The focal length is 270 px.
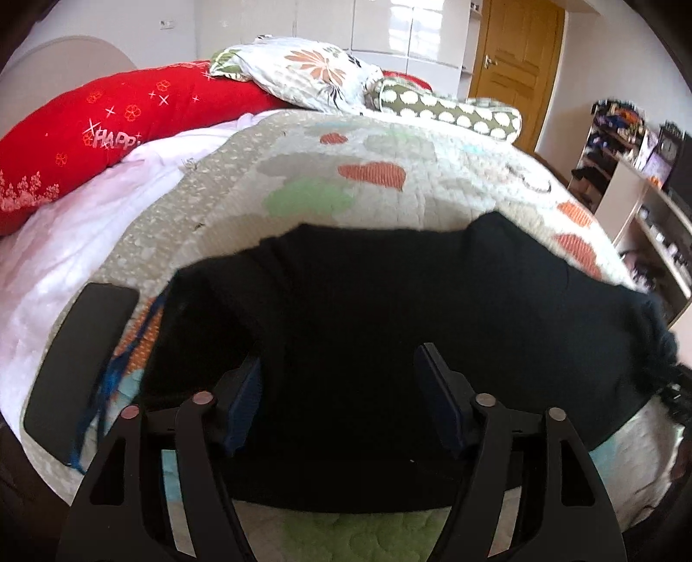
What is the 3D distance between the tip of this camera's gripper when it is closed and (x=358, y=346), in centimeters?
1.7

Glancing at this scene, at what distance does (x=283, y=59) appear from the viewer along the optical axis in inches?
18.15

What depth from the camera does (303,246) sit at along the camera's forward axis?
0.601ft

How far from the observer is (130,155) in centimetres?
41.4

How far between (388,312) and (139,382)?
0.17 meters

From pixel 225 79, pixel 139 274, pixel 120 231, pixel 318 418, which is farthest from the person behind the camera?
pixel 225 79

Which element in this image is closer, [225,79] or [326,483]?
[326,483]

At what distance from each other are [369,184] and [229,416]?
0.962ft

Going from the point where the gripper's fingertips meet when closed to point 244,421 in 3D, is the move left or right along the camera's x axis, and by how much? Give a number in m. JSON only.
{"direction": "left", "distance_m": 0.032}

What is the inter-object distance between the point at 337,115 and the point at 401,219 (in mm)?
409

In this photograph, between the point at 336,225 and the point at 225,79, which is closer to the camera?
the point at 336,225

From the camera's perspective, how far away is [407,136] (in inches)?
16.75

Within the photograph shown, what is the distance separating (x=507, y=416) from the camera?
61 mm

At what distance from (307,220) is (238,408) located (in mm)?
203

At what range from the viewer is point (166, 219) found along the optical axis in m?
0.25

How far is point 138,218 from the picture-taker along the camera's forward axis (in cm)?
24.5

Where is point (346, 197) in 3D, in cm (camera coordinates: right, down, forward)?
(0.4, -9.2, 28.1)

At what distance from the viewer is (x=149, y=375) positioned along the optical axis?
11.8 cm

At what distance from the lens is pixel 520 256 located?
194mm

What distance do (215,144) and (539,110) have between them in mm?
3317

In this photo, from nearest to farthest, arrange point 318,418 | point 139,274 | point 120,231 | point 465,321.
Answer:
point 318,418
point 465,321
point 139,274
point 120,231

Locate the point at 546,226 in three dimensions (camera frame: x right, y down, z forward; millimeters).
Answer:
(274, -75, 276)

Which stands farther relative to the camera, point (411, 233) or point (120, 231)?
point (120, 231)

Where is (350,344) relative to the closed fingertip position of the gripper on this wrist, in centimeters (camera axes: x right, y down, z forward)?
(0.5, 0.0, 1.5)

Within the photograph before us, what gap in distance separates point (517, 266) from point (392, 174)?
210mm

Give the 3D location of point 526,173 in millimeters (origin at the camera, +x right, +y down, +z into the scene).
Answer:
(363, -216, 401)

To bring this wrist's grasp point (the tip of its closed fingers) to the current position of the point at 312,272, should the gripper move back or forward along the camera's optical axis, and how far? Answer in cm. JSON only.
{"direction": "forward", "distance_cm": 4.1}
